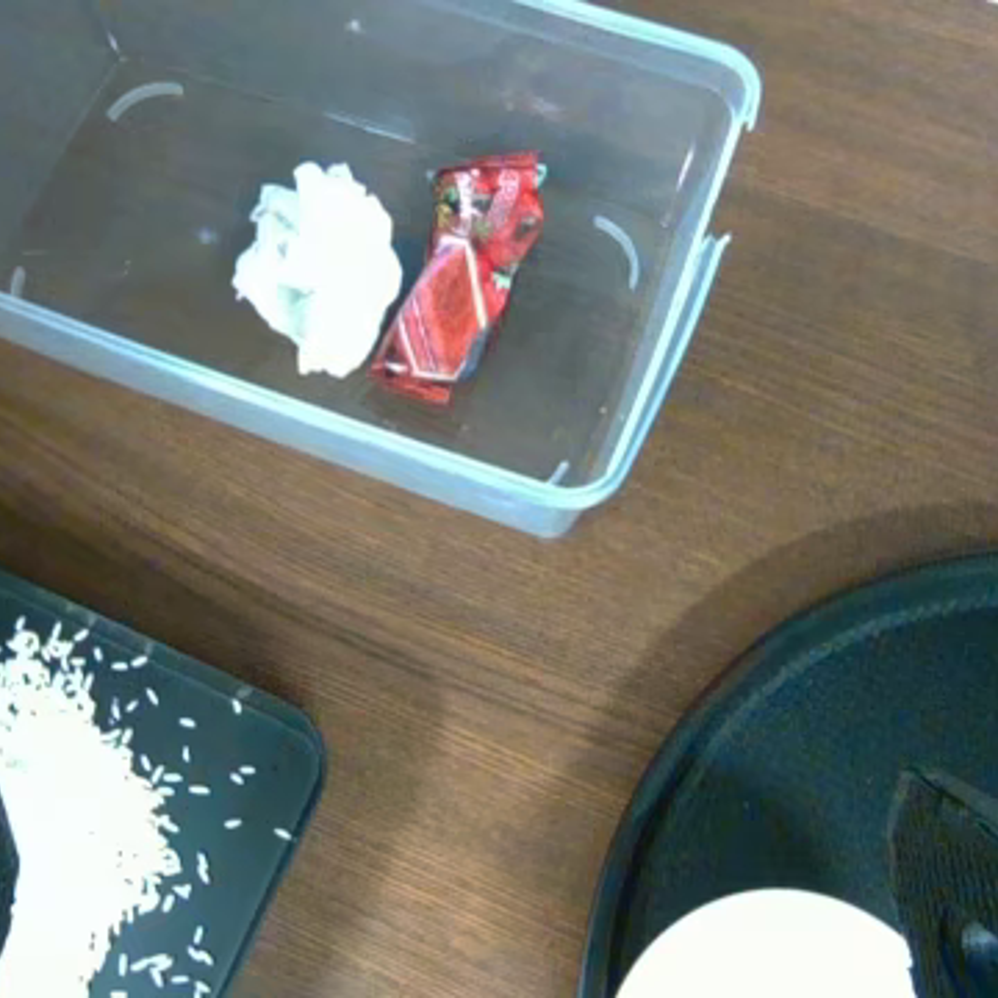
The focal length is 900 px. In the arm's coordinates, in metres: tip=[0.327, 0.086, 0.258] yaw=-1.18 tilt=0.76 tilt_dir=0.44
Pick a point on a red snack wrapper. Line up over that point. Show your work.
Red snack wrapper: pixel (489, 189)
Going straight down, the gripper lands at: (478, 794)
Gap right in the image ≈ 0.005 m
Gap up in the image ≈ 0.253 m
Image right, in the arm's axes = (cos(yaw), sin(yaw)) = (cos(-1.18), sin(-1.18)) = (0.381, -0.925)
Image up, in the arm's axes = (-sin(yaw), cos(yaw)) = (0.925, 0.381)
Move = gap right · image right + gap up · image up = 0.005 · (0.381, -0.925) + 0.253 · (0.925, 0.381) = (0.236, 0.092) m
Target = tip + move = (0.327, 0.086) + (0.236, 0.092) = (0.563, 0.178) m
Distance to move = √(0.236² + 0.092²) = 0.253 m
Lined up before the move (within 0.02 m)? 0.253 ≥ 0.02, so no
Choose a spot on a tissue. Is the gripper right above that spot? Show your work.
Tissue: pixel (317, 275)
Going straight down, the gripper lands at: (478, 794)
Gap right in the image ≈ -0.067 m
Gap up in the image ≈ 0.205 m
Image right, in the arm's axes = (cos(yaw), sin(yaw)) = (cos(-1.18), sin(-1.18)) = (0.381, -0.925)
Image up, in the arm's axes = (-sin(yaw), cos(yaw)) = (0.925, 0.381)
Move = gap right · image right + gap up · image up = -0.067 · (0.381, -0.925) + 0.205 · (0.925, 0.381) = (0.164, 0.140) m
Target = tip + move = (0.327, 0.086) + (0.164, 0.140) = (0.491, 0.226) m
Distance to move = √(0.164² + 0.140²) = 0.216 m
Lined up (within 0.02 m)? 0.216 ≥ 0.02, so no
